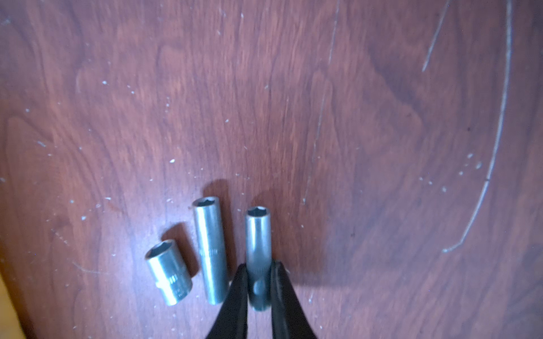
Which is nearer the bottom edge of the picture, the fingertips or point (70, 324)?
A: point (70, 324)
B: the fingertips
A: point (70, 324)
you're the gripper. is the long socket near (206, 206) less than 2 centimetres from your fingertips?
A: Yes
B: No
B: No
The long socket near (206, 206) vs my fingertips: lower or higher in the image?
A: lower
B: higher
B: higher
